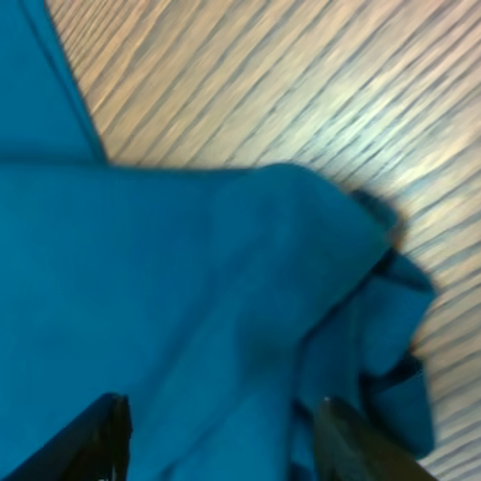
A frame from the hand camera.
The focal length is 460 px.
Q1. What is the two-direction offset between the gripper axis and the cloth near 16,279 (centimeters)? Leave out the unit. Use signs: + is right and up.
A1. [-10.8, -4.2]

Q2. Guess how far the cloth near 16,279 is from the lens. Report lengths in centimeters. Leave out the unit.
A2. 24.0

